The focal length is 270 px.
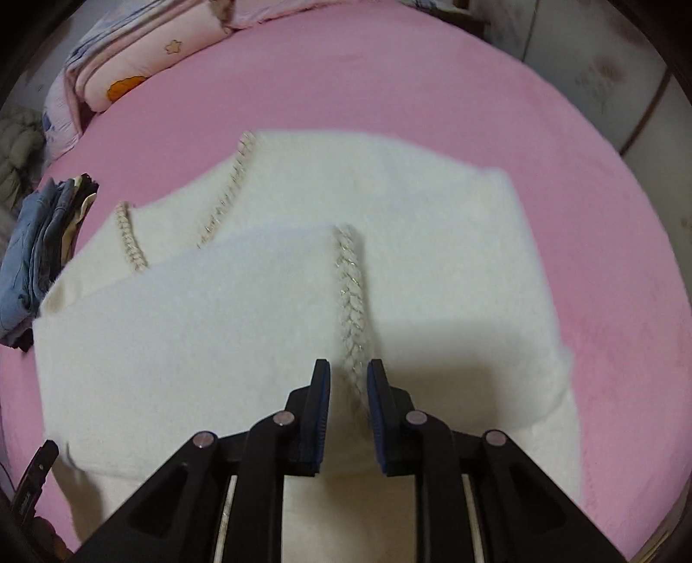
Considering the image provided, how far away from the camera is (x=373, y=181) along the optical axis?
194mm

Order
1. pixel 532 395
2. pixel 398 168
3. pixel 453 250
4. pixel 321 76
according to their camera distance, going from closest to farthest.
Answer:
pixel 532 395
pixel 453 250
pixel 398 168
pixel 321 76

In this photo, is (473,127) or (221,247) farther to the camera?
(473,127)

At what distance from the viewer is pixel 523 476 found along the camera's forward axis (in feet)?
0.161

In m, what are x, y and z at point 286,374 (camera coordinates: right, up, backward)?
(-0.035, -0.045, -0.149)

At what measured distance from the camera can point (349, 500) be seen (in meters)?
0.123

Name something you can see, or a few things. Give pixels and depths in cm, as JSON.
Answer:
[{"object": "cardigan", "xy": [216, 329], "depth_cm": 16.4}]

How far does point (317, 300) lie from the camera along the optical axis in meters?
0.161

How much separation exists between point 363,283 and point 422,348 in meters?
0.053

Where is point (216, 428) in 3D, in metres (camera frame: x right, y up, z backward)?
(-0.083, -0.084, -0.141)

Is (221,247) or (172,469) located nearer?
(172,469)

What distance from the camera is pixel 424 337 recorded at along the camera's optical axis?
149 millimetres

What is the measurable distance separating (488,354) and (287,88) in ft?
1.308

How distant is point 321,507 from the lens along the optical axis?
12.3cm

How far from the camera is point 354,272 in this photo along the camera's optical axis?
165 mm

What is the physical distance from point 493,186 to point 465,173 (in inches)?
1.07

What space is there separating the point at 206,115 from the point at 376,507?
0.484m

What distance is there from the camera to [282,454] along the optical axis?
68 mm
